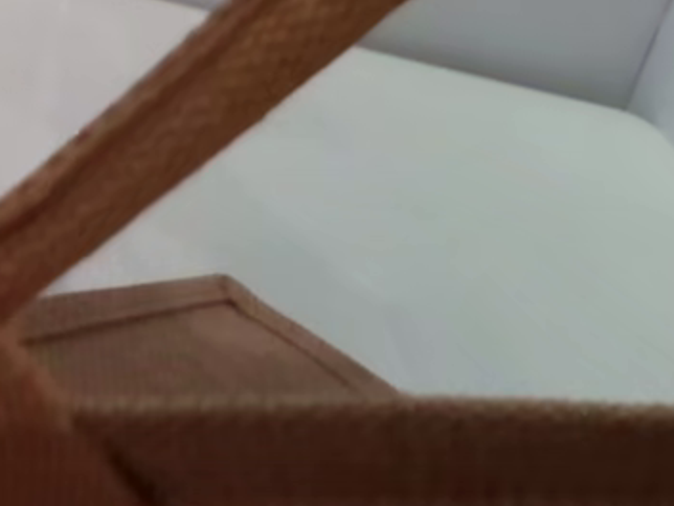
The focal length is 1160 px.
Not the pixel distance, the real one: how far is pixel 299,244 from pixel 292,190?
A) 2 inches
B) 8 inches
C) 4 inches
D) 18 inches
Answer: A
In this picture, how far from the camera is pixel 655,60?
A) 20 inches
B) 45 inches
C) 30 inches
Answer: C
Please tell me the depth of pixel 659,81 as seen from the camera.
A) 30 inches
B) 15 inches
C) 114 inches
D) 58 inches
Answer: A
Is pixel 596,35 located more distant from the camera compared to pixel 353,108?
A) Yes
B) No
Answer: A
